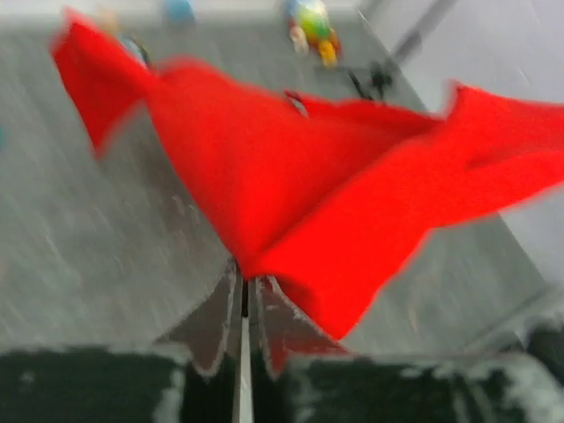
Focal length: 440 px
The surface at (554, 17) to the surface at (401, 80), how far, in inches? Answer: Roughly 11.3 in
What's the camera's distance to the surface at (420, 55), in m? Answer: Roughly 0.974 m
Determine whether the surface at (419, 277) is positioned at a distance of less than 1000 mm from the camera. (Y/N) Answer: Y
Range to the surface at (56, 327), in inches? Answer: Roughly 18.0 in
